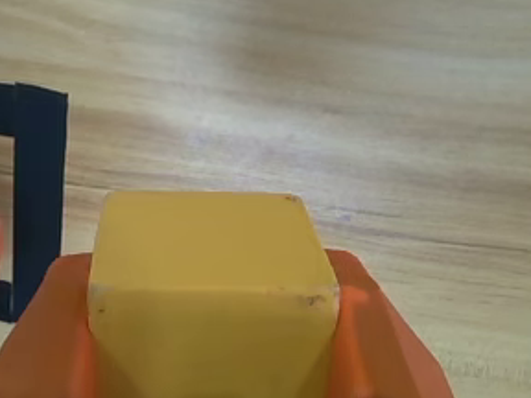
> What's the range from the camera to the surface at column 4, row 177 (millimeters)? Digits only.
267
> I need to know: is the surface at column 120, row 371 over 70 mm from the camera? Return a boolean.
True
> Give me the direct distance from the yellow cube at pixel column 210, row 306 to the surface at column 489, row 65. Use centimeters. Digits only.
16.5
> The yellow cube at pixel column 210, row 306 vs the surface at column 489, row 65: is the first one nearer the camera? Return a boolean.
True
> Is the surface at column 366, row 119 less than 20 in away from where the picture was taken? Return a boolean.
True
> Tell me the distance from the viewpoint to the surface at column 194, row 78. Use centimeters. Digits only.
25.0
